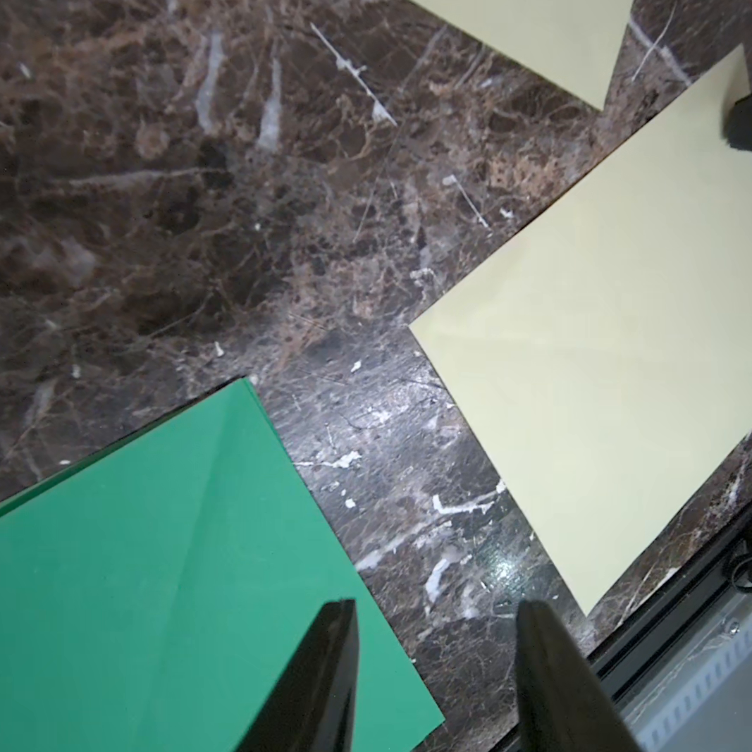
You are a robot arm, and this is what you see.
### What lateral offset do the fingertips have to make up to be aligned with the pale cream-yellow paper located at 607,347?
3.2 in to the right.

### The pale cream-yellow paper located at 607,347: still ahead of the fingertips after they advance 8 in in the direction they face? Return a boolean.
False

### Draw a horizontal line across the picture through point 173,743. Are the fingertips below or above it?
Above.

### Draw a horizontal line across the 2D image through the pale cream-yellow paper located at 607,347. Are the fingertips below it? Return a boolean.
True.

